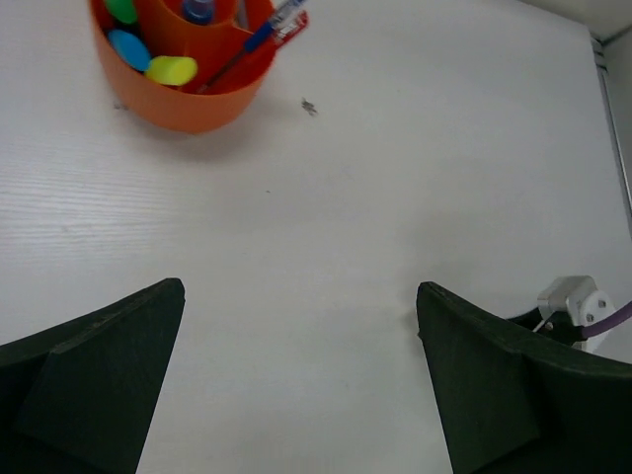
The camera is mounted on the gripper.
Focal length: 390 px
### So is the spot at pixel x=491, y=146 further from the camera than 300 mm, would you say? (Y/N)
Y

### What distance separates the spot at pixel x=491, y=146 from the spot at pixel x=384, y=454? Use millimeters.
440 mm

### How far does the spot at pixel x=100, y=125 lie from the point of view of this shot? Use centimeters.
35.2 cm

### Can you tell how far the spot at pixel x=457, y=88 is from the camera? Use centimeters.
55.5 cm

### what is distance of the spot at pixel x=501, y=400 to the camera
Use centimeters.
8.3 cm

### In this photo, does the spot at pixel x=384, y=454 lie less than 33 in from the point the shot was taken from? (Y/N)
Y

